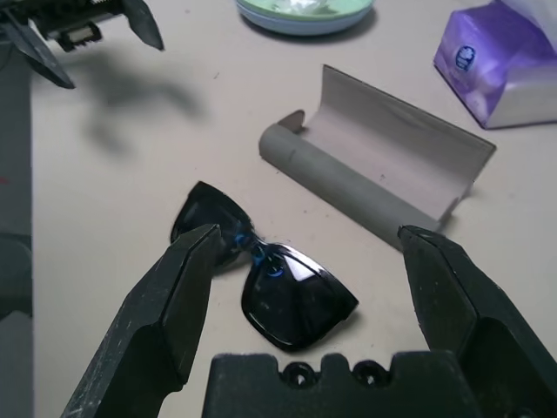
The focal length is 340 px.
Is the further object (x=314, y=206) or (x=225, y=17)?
(x=225, y=17)

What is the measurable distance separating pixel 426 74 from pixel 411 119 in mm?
151

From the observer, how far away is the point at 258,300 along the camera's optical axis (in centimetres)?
20.5

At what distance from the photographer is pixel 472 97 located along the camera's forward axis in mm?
323

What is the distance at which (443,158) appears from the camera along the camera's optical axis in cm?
26.4

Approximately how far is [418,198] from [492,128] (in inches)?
4.94

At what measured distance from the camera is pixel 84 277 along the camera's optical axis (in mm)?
222

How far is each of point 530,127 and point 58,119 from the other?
17.70 inches

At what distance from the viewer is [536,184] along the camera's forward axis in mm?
279

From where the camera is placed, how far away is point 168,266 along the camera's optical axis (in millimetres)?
92

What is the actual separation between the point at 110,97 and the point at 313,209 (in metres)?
0.242

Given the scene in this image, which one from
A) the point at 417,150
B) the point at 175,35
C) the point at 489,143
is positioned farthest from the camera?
the point at 175,35

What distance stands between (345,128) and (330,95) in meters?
0.032

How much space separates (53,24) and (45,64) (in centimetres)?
7.1

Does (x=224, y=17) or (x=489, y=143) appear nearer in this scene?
(x=489, y=143)

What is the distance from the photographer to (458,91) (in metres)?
0.344

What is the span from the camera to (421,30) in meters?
0.437

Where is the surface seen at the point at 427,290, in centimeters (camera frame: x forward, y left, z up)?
(10.0, -4.5, -2.5)

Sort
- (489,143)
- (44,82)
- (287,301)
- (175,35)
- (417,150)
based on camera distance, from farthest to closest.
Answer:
(175,35) → (44,82) → (417,150) → (489,143) → (287,301)

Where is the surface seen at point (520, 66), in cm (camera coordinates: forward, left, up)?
(28.4, -20.4, 11.7)

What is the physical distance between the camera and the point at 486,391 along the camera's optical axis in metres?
0.076

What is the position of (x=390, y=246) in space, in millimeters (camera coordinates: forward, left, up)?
(242, -81, -28)

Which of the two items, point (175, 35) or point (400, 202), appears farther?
point (175, 35)
